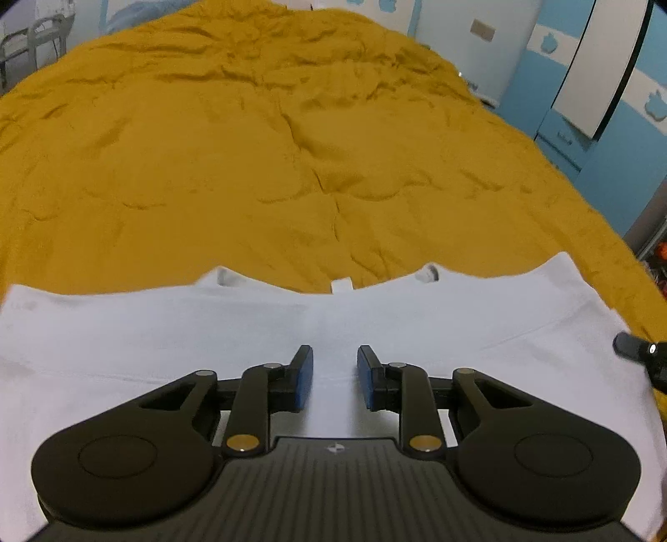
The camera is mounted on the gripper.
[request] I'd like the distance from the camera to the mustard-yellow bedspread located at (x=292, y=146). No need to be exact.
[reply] 13 inches
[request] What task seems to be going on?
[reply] Handling or folding a garment
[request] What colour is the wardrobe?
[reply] The wardrobe is light blue and white.
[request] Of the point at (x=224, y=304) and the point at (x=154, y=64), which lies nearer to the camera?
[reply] The point at (x=224, y=304)
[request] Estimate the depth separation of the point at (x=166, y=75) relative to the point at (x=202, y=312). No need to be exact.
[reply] 15 inches
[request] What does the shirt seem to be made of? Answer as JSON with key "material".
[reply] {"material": "fabric"}
